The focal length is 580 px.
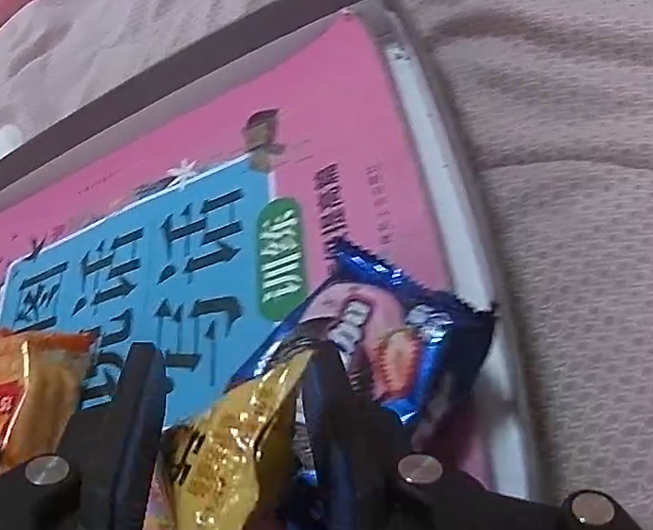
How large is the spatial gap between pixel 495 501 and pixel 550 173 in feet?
0.394

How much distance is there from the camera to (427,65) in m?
0.181

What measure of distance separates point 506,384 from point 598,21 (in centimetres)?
12.4

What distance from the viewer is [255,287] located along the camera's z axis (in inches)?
8.06

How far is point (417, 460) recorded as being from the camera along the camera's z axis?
0.086 m

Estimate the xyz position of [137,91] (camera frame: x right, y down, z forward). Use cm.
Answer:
(-9.6, -8.9, 27.6)

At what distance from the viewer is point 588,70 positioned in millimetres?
175

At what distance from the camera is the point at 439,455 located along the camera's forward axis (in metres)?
0.138

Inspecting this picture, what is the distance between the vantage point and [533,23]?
0.612 feet

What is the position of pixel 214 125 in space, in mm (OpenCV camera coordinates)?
(-52, -66, 264)

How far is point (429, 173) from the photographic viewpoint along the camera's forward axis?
19.1 cm

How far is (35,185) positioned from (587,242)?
0.965 ft

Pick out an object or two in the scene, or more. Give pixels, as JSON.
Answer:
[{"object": "yellow packet", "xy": [236, 456]}]

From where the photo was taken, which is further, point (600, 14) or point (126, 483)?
point (600, 14)

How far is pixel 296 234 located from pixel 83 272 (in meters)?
0.113

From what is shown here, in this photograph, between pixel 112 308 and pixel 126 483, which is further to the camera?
pixel 112 308

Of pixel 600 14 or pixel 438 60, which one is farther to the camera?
pixel 438 60

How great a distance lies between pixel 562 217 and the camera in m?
0.164
